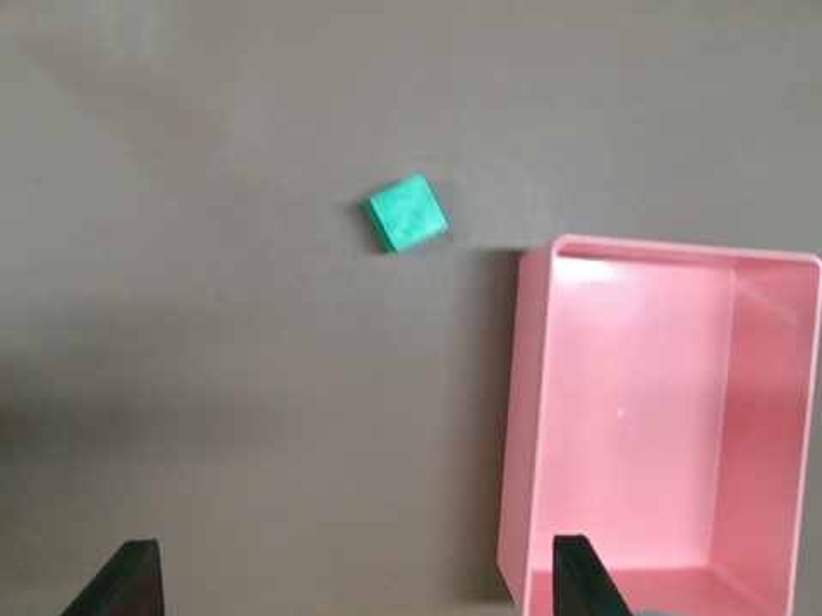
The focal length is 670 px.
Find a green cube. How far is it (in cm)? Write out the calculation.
Position in the image: (407, 217)
Opposite edges: (376, 229), (437, 199)
Size in the image = √((437 − 376)² + (229 − 199)²) = 68 px
Actual size ≈ 5.6 cm
Depth = focal length × actual size / size in the image = 670 × 5.6 / 68 = 55.2 cm
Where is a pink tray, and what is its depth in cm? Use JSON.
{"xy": [666, 357], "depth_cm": 63.5}
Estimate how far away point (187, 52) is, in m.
0.548
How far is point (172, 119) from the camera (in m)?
0.549
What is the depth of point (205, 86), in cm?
55.2
